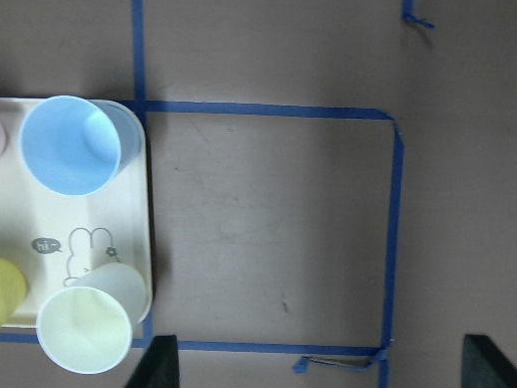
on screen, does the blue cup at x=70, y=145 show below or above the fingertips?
above
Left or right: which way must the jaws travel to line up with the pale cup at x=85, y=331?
left
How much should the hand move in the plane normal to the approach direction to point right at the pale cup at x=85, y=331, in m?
left 0.200 m / down 0.113 m
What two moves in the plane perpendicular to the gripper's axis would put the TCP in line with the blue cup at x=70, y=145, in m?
left 0.208 m / up 0.056 m
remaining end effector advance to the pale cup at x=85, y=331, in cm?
25.3 cm
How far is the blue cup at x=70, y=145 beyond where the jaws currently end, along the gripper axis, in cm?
25.9 cm
